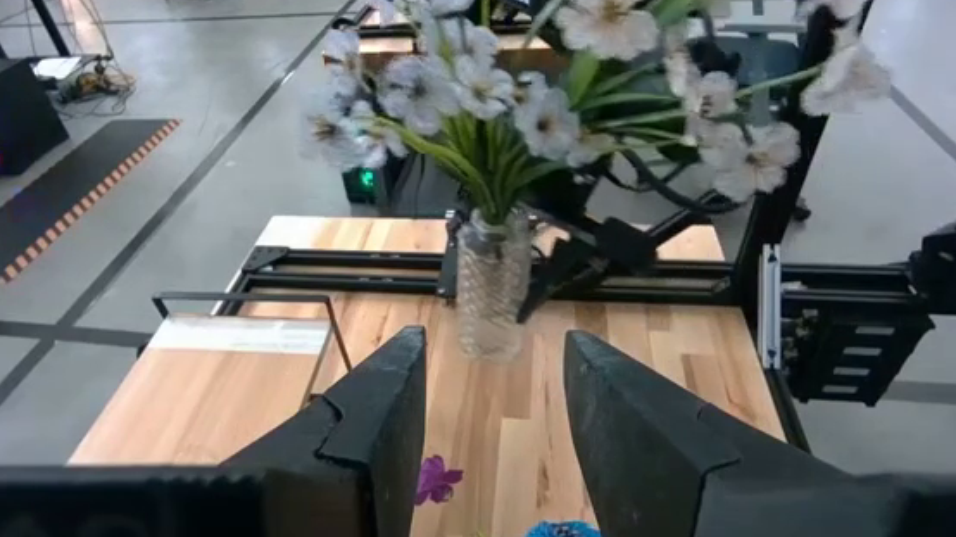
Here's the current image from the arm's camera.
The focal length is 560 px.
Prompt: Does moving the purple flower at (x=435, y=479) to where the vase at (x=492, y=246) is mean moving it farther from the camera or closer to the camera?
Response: Closer.

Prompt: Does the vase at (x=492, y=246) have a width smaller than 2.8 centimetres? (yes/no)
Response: No.

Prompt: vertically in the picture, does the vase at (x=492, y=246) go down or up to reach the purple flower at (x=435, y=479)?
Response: Down.

